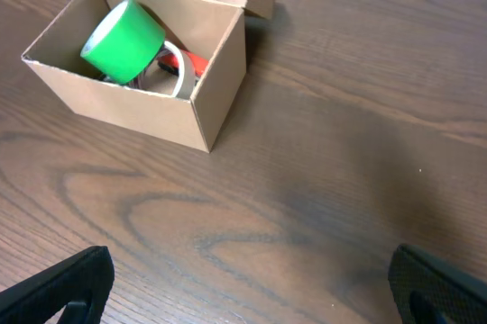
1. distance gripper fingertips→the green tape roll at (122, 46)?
302 millimeters
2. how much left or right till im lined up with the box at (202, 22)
59 millimeters left
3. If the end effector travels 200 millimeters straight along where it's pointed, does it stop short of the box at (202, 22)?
Yes
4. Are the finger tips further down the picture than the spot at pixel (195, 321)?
No
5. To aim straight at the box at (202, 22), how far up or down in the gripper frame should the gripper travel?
77 millimeters up
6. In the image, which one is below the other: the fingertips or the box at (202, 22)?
The fingertips
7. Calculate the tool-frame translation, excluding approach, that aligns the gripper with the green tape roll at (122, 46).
138 millimeters left, then 53 millimeters up
